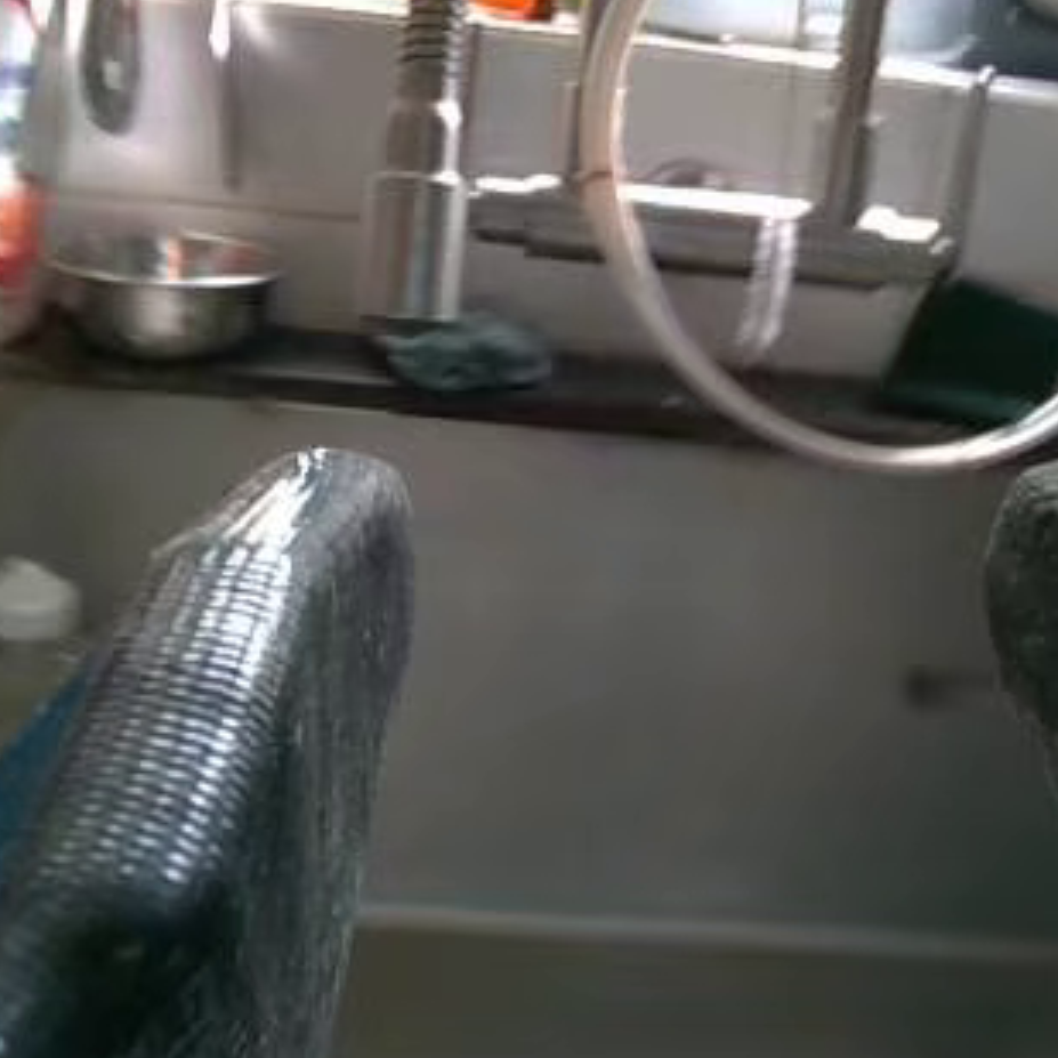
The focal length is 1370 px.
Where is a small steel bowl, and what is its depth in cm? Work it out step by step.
Pixel: (152, 296)
Opposite edges: (63, 297), (268, 297)
Size in the image = 268 - 63 = 205 px
Real size ≈ 7.5 cm
Distance = focal length × real size / size in the image = 1370 × 7.5 / 205 = 50.1 cm
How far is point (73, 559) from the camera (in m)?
0.516
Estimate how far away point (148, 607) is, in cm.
6.9
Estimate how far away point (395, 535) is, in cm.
9.5
